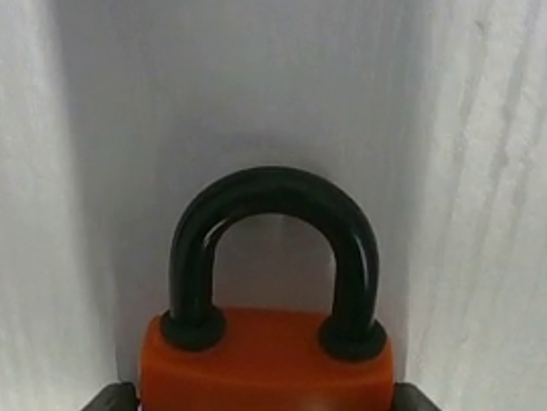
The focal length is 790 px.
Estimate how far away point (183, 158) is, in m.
0.118
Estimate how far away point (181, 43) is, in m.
0.106
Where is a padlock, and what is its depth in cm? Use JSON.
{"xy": [266, 401], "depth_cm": 11.9}
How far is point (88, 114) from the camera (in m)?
0.113
